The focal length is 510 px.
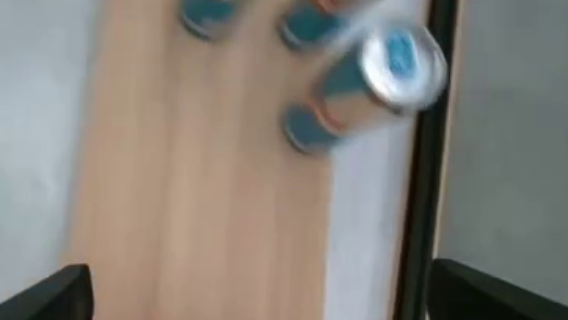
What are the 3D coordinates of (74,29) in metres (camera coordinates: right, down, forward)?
(-0.177, -0.111, 0.421)

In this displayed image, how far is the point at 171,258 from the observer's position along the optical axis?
362 millimetres

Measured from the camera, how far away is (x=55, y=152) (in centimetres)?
39.3

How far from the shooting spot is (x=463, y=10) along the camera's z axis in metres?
0.545

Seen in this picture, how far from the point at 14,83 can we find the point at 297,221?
25.3cm

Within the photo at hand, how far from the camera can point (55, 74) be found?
0.407 meters

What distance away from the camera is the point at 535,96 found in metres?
1.634

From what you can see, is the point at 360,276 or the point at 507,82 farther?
the point at 507,82

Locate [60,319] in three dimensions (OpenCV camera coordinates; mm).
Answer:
(-39, 28, 82)

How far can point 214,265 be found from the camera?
37.1 centimetres

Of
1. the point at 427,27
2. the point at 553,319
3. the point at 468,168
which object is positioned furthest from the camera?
the point at 468,168

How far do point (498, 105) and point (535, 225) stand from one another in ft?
1.165

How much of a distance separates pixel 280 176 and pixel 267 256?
0.063 metres

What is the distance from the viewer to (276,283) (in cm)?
38.3

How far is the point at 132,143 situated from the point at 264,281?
14.3cm

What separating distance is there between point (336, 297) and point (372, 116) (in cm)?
19.4

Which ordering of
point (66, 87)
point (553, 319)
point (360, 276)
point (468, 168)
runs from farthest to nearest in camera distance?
point (468, 168) > point (360, 276) > point (66, 87) > point (553, 319)

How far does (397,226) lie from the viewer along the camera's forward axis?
479mm

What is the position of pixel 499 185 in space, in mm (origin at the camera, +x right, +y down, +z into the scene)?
(597, 78, 1522)

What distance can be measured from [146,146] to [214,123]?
0.056 metres

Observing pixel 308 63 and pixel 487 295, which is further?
pixel 308 63

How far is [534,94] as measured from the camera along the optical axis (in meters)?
1.634

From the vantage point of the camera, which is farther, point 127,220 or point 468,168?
point 468,168
